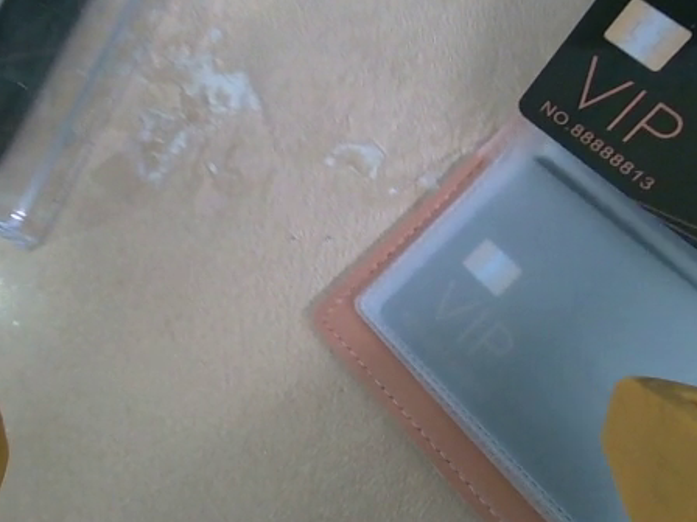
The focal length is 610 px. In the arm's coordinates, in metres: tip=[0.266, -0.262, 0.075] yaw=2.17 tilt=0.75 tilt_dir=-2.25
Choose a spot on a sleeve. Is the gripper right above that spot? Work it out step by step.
Sleeve: at (486, 288)
Going straight down, the gripper lands at: (357, 388)
Offset right in the picture ≈ 0.031 m
Offset up in the picture ≈ 0.022 m
Picture right, in the arm's axes = (cos(yaw), sin(yaw)) = (cos(2.17), sin(2.17)) = (-0.564, 0.826)
Picture up, in the arm's axes = (-sin(yaw), cos(yaw)) = (-0.826, -0.564)
Move = offset right × picture right + offset up × picture up = 0.031 × (-0.564, 0.826) + 0.022 × (-0.826, -0.564) = (-0.036, 0.013) m
Goal = tip + move = (0.266, -0.262) + (-0.036, 0.013) = (0.230, -0.249) m
Length of the move = √((-0.036)² + 0.013²) = 0.038 m
Lined up (within 0.02 m)? 0.038 ≥ 0.02, so no
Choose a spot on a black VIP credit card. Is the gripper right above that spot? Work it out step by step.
Black VIP credit card: at (689, 117)
Going straight down, the gripper lands at: (357, 388)
Offset right in the picture ≈ 0.066 m
Offset up in the picture ≈ 0.048 m
Picture right, in the arm's axes = (cos(yaw), sin(yaw)) = (cos(2.17), sin(2.17)) = (-0.564, 0.826)
Picture up, in the arm's axes = (-sin(yaw), cos(yaw)) = (-0.826, -0.564)
Move = offset right × picture right + offset up × picture up = 0.066 × (-0.564, 0.826) + 0.048 × (-0.826, -0.564) = (-0.077, 0.027) m
Goal = tip + move = (0.266, -0.262) + (-0.077, 0.027) = (0.189, -0.235) m
Length of the move = √((-0.077)² + 0.027²) = 0.082 m
Lined up (within 0.02 m)? 0.082 ≥ 0.02, so no
